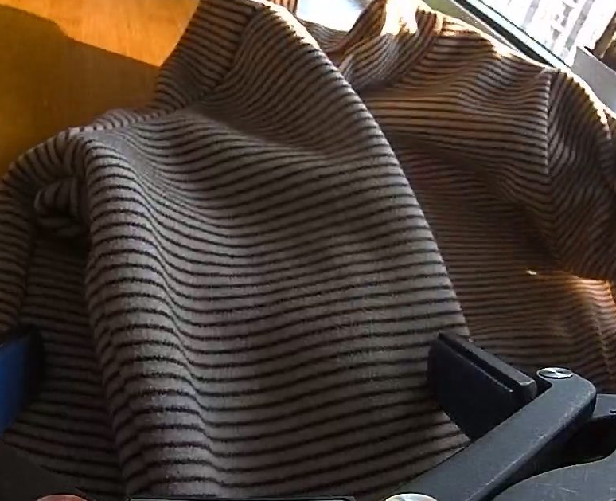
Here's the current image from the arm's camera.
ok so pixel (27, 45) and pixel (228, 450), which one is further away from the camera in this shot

pixel (27, 45)

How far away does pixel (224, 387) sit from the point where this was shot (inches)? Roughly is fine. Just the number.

5

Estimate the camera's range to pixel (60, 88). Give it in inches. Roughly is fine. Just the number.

10

